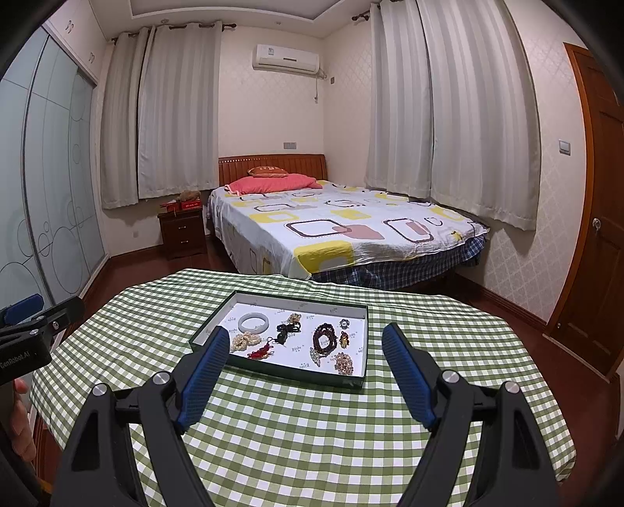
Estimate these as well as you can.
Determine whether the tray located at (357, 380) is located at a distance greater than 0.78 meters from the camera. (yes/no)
no
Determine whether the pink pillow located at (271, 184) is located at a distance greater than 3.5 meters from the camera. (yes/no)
no
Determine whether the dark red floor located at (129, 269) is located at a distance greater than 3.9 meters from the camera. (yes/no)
no
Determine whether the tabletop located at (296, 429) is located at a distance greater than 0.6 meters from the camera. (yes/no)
no
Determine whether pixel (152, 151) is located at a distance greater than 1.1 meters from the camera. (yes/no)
yes
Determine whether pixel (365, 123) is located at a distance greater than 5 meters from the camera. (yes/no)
no
